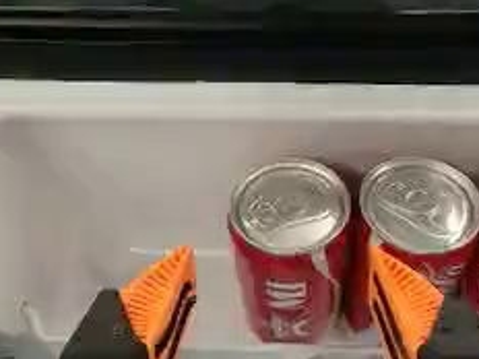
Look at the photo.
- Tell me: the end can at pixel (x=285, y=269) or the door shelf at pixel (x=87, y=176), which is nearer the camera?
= end can
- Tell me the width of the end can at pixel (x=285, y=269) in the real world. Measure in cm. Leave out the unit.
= 4.9
